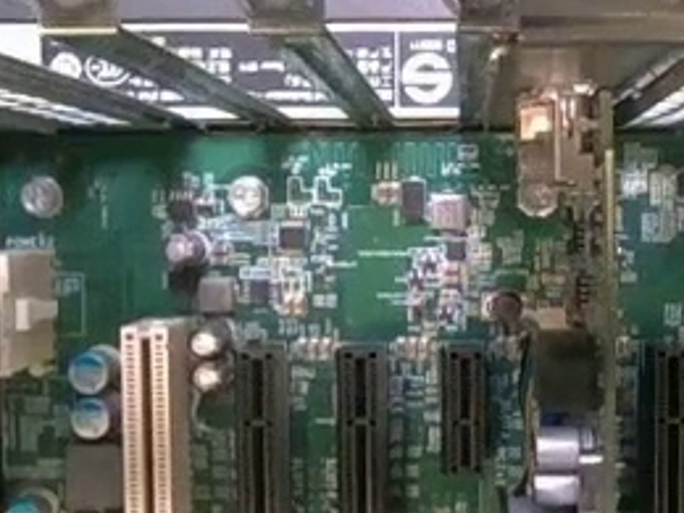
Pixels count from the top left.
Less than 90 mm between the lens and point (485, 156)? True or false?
False
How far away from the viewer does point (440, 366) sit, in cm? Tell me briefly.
Measured from the camera, point (440, 366) is 20.8 cm away.
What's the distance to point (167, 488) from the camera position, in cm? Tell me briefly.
From the lens, point (167, 488) is about 20.7 cm away.
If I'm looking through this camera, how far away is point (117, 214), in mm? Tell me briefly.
Point (117, 214) has a depth from the camera of 219 mm.
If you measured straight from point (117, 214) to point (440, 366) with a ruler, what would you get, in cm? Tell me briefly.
The distance separating point (117, 214) and point (440, 366) is roughly 7.3 cm.
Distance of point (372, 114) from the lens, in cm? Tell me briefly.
From where the picture was taken, point (372, 114) is about 19.0 cm away.
